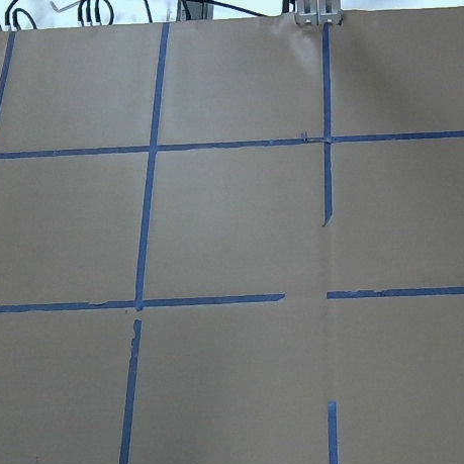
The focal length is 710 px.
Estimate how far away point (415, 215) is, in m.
0.928
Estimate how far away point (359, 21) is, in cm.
106.8
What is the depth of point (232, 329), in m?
0.872
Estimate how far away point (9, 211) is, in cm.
96.2
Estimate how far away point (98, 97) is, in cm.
103.9
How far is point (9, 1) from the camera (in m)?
1.201
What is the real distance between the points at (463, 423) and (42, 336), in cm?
52.4
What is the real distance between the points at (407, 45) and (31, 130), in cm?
56.3
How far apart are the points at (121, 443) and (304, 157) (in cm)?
44.9
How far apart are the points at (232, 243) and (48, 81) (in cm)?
40.9
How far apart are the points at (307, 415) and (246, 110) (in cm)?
45.5
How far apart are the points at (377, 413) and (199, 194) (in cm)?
38.3
